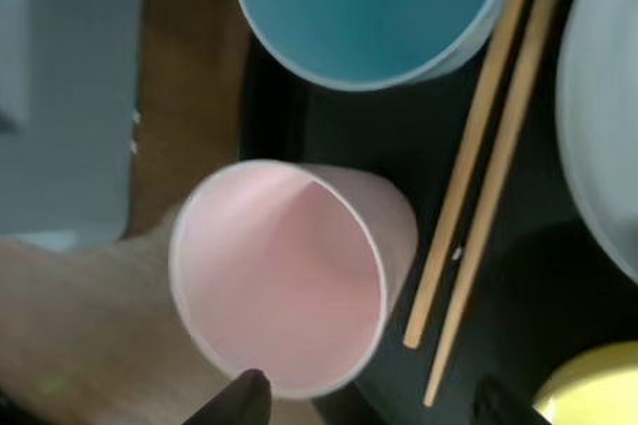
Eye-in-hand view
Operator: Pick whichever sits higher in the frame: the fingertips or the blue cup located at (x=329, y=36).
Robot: the blue cup located at (x=329, y=36)
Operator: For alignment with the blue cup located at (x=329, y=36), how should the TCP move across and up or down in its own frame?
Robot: left: 1.2 centimetres, up: 6.6 centimetres
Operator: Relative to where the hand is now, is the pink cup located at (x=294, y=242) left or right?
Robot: left
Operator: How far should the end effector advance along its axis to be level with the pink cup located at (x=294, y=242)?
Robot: 9.8 centimetres
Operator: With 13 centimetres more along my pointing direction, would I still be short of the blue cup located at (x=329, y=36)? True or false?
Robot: false
